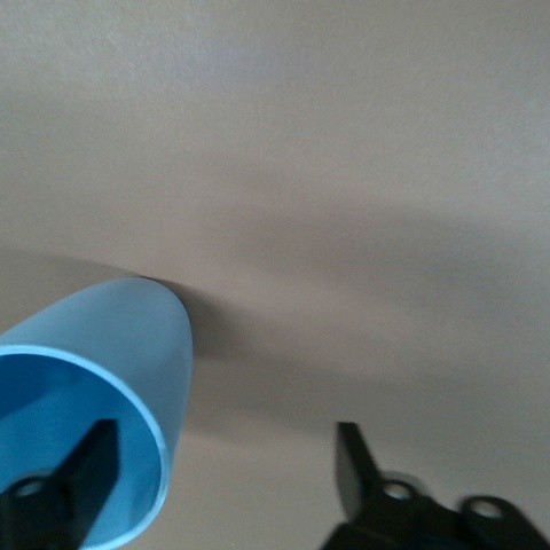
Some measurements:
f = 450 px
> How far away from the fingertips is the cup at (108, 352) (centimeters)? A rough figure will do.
approx. 6 cm
